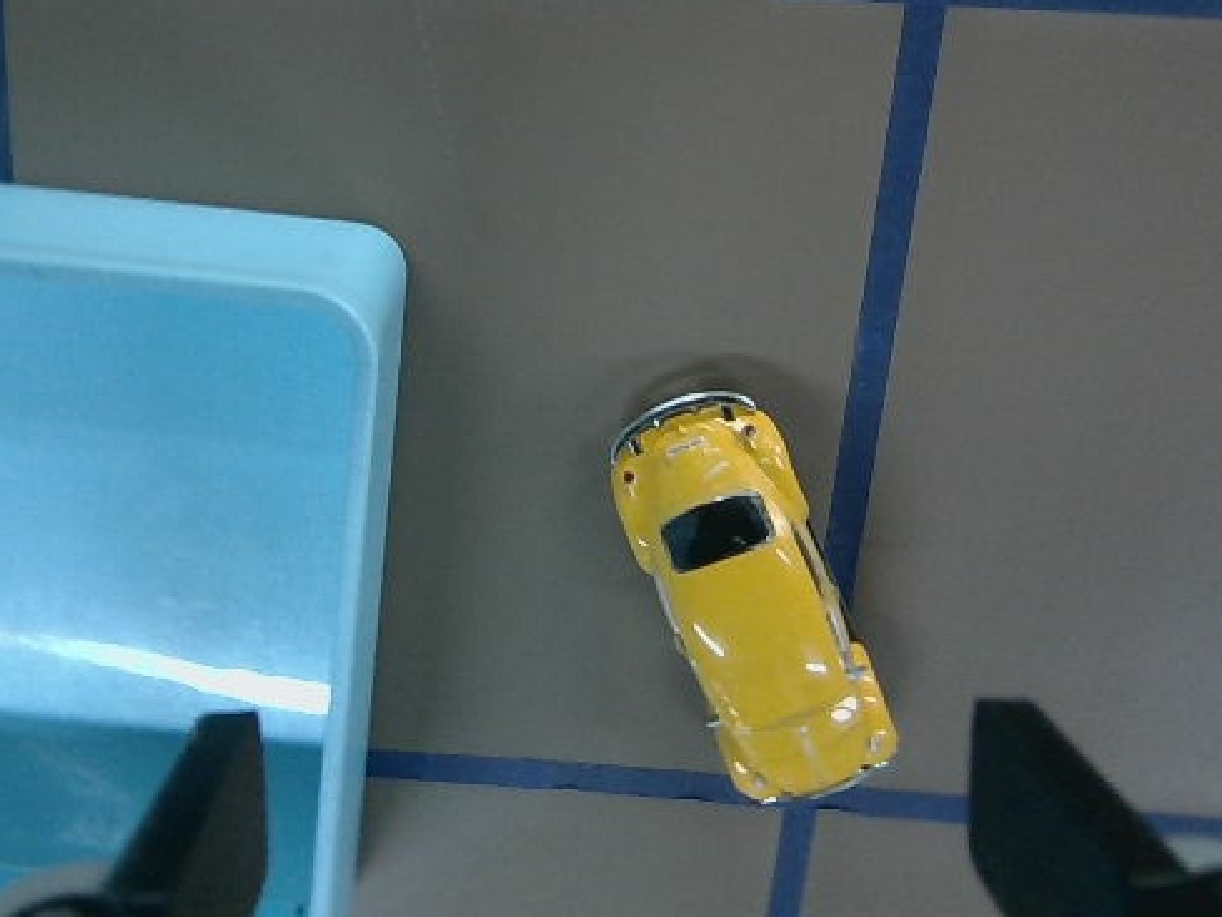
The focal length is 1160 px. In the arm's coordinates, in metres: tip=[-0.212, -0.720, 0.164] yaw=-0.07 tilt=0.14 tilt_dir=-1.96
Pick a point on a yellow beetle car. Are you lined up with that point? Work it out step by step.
Yellow beetle car: at (709, 502)
Where the gripper would land: (595, 394)
Gap right in the picture ≈ 0.028 m
Gap up in the picture ≈ -0.018 m
Picture right, in the arm's axes = (cos(yaw), sin(yaw)) = (cos(-0.07), sin(-0.07)) = (0.998, -0.070)
Picture up, in the arm's axes = (-sin(yaw), cos(yaw)) = (0.070, 0.998)
Move = gap right × picture right + gap up × picture up = 0.028 × (0.998, -0.070) + (-0.018) × (0.070, 0.998) = (0.027, -0.020) m
Goal = tip + move = (-0.212, -0.720) + (0.027, -0.020) = (-0.185, -0.740) m
Distance to move = √(0.027² + (-0.020)²) = 0.034 m
Lined up (within 0.02 m)? 0.034 ≥ 0.02, so no
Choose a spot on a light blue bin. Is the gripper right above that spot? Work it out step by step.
Light blue bin: at (53, 447)
Where the gripper would land: (595, 394)
Gap right in the picture ≈ -0.153 m
Gap up in the picture ≈ -0.015 m
Picture right, in the arm's axes = (cos(yaw), sin(yaw)) = (cos(-0.07), sin(-0.07)) = (0.998, -0.070)
Picture up, in the arm's axes = (-sin(yaw), cos(yaw)) = (0.070, 0.998)
Move = gap right × picture right + gap up × picture up = -0.153 × (0.998, -0.070) + (-0.015) × (0.070, 0.998) = (-0.154, -0.004) m
Goal = tip + move = (-0.212, -0.720) + (-0.154, -0.004) = (-0.366, -0.724) m
Distance to move = √((-0.154)² + (-0.004)²) = 0.154 m
Lined up (within 0.02 m)? 0.154 ≥ 0.02, so no
